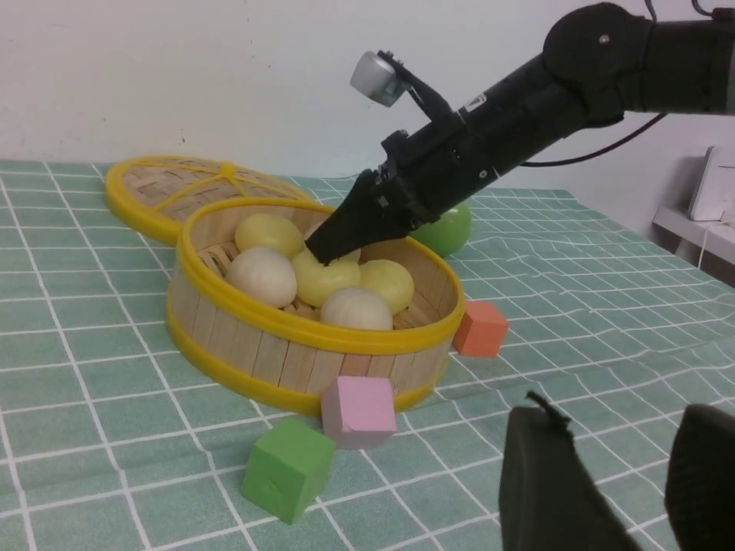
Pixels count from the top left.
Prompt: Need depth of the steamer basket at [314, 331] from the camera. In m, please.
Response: 0.412

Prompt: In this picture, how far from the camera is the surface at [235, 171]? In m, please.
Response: 0.723

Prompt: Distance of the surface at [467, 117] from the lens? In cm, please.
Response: 45.8

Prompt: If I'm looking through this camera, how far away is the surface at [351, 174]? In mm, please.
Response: 923

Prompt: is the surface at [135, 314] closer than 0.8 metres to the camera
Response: Yes.

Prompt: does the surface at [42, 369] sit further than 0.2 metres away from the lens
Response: Yes.

